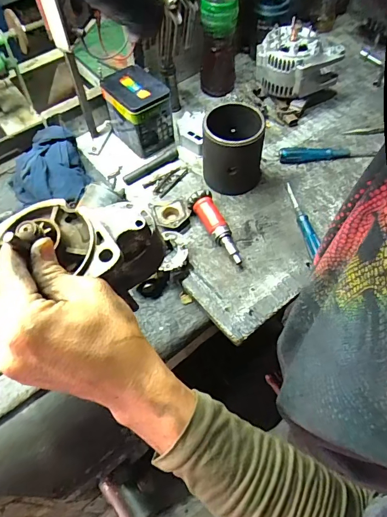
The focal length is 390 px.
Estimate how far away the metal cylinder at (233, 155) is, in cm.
73.3
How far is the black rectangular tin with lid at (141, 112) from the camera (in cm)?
81.9
